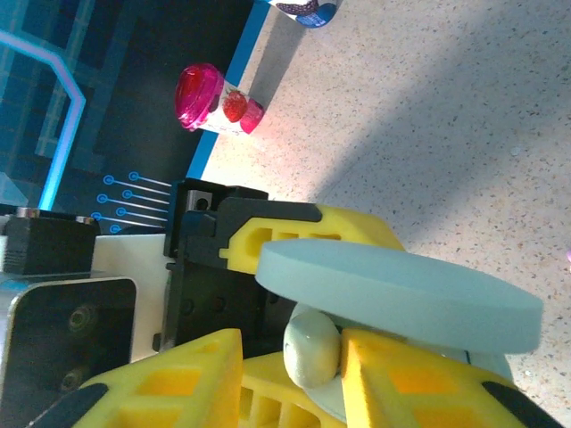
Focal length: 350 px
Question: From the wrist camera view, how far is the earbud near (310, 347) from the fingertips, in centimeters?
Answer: 0.5

